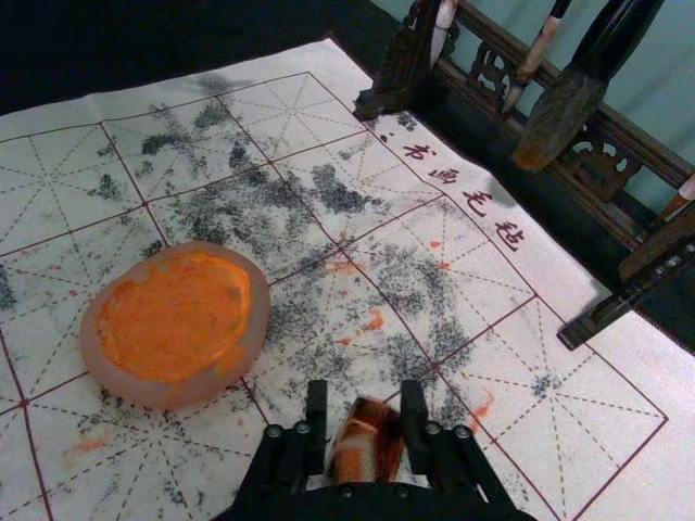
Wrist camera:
Between the orange dish at (175,327) and point (115,479), the one more in the foreground is point (115,479).
Relative to the camera, point (680,131) sits at a depth of 0.330 m.
The range from the camera to point (678,244) is 0.230 m.
The distance between the lens and point (583,465) is 0.231 m.
By my estimate, point (269,92) is 0.393 m from the camera.
Point (201,306) has a depth from the camera of 0.243 m.
The depth of point (681,432) is 0.247 m.
